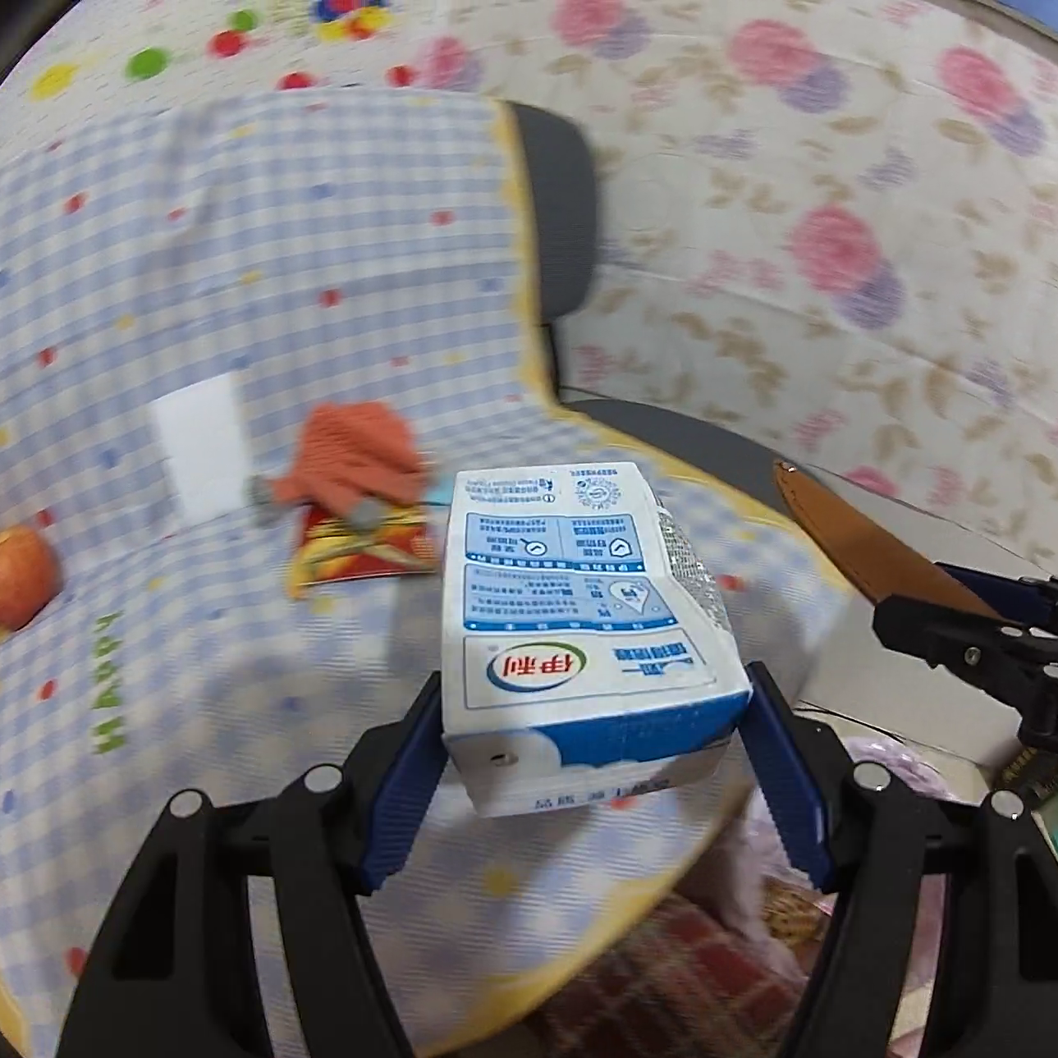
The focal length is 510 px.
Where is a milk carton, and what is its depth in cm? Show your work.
Location: (590, 625)
Edges: (441, 646), (730, 627)
Size in the image = √((730 - 441)² + (646 - 627)²) = 290 px
Real size ≈ 6.8 cm
Depth = focal length × real size / size in the image = 510 × 6.8 / 290 = 12.0 cm
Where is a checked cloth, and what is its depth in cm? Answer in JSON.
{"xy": [212, 272], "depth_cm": 24.9}
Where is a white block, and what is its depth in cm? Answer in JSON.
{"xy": [200, 448], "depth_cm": 27.1}
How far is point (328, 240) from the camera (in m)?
0.307
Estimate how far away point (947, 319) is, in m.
0.432
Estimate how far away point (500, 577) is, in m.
0.130
